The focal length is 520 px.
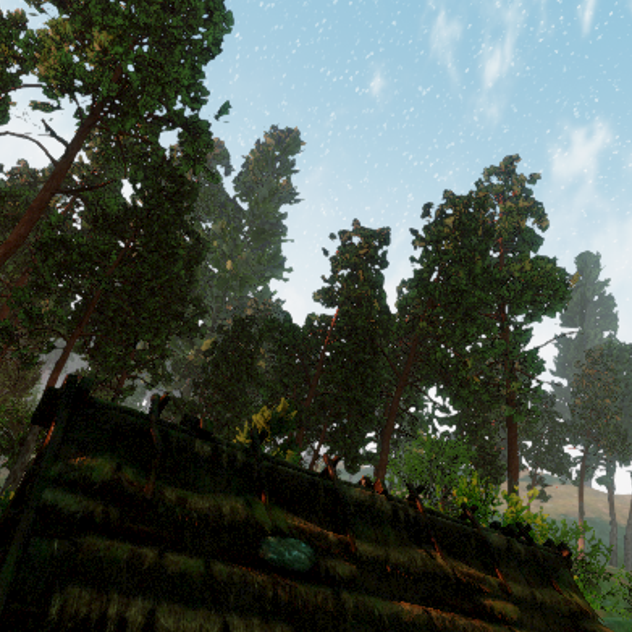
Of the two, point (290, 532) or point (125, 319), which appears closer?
point (290, 532)

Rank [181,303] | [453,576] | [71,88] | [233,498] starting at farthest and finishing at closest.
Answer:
1. [181,303]
2. [71,88]
3. [453,576]
4. [233,498]

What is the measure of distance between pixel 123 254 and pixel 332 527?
35.7 metres

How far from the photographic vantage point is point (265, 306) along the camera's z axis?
236ft

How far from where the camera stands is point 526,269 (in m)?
52.5

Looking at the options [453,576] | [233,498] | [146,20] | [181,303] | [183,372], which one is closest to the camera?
[233,498]

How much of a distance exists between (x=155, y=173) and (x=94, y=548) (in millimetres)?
41017

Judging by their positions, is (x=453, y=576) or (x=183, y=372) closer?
(x=453, y=576)

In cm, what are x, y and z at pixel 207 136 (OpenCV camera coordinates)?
(-867, -1453, 4161)

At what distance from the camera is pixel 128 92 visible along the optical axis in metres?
39.0

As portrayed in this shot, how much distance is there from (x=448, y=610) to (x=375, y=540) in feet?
5.61

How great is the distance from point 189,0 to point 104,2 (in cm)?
676

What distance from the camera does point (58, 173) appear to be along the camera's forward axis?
1582 inches

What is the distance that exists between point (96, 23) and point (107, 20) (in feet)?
8.95

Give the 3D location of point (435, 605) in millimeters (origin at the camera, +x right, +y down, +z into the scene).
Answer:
(2142, 5129, 9291)

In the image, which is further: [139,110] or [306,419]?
[306,419]

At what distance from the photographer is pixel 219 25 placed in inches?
1768

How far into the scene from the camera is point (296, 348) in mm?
57711

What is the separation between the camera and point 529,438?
7481cm

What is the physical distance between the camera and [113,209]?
4171 centimetres

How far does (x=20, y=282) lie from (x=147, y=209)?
2244 cm

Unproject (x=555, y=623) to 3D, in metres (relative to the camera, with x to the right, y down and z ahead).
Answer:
(5.05, 6.45, 10.92)

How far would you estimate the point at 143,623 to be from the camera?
19.9ft
